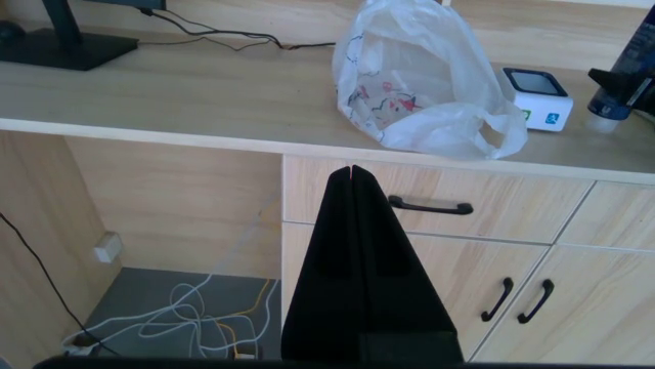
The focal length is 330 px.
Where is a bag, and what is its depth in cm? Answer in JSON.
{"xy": [420, 93], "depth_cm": 61.2}
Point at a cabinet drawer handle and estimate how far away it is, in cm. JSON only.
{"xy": [487, 316], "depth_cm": 67.2}
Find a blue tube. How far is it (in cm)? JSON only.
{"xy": [636, 60], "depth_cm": 49.2}
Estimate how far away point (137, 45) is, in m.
0.715
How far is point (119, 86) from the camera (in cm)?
53.3
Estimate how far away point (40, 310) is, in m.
1.005
